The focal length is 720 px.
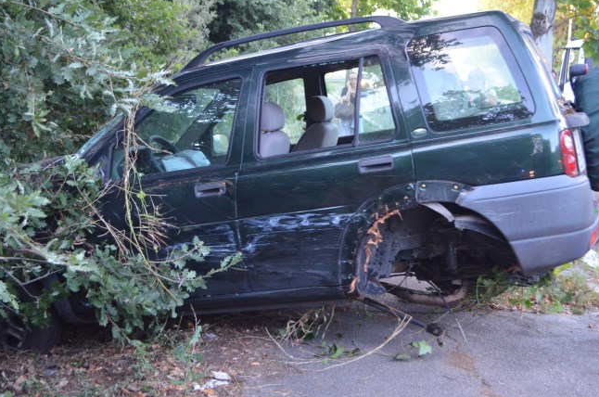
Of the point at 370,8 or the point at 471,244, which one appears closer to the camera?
the point at 471,244

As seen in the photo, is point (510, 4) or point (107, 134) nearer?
point (107, 134)

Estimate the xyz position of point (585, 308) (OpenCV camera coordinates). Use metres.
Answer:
(2.37, 0.91, 5.95)

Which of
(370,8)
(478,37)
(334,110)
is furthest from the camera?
(370,8)

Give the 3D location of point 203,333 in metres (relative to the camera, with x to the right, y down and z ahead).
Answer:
(-0.71, 1.00, 5.39)

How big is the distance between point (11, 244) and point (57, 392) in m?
1.27

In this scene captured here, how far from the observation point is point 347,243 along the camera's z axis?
466cm

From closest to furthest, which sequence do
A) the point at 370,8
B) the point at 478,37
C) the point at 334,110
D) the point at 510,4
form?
the point at 478,37 < the point at 334,110 < the point at 370,8 < the point at 510,4

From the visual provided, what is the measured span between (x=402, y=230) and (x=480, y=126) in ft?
2.88

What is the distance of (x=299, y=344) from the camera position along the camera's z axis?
5185 mm

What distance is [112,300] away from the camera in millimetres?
4908

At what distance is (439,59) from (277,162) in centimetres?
123

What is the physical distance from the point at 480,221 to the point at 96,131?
2847mm

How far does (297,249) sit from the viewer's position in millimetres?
4747

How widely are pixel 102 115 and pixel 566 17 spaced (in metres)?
5.41

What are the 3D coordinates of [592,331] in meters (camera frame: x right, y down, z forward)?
(2.16, 0.98, 5.29)

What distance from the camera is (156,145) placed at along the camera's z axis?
509 centimetres

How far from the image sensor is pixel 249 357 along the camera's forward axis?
4938 millimetres

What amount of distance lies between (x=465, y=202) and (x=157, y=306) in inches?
82.8

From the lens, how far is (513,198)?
4.36 metres

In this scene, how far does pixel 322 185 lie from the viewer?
15.2 feet

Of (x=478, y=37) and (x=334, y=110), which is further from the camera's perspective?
(x=334, y=110)

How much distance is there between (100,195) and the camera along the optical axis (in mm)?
4780
